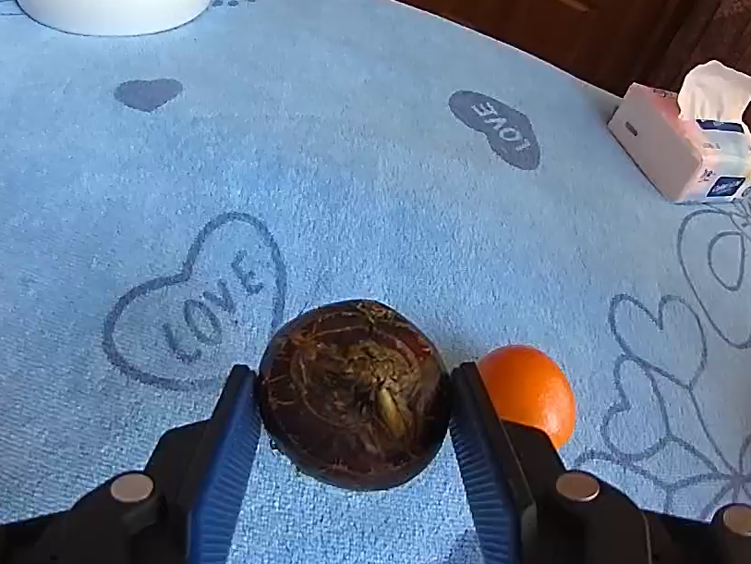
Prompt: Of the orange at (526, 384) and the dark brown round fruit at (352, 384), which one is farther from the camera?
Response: the orange

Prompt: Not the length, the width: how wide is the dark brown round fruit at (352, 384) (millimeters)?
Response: 38 millimeters

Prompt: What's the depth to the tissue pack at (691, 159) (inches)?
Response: 13.7 inches

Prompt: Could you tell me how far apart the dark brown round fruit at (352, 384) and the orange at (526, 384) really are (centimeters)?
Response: 9.1 centimeters

